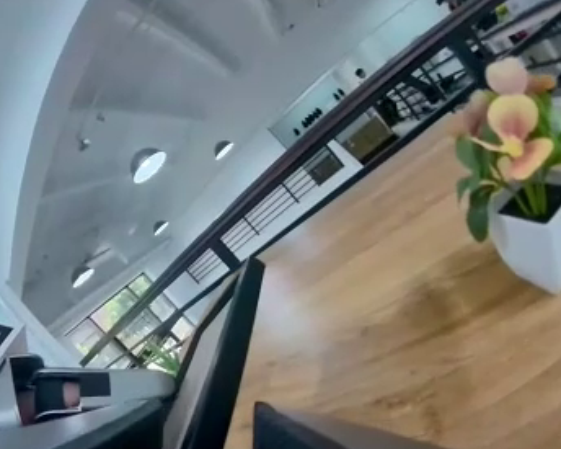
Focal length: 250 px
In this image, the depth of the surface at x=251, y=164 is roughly 6.0 m.
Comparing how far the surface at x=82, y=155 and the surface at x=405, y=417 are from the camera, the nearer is the surface at x=405, y=417.
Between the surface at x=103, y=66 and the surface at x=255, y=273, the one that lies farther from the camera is the surface at x=103, y=66.
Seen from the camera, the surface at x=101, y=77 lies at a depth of 2.4 m.
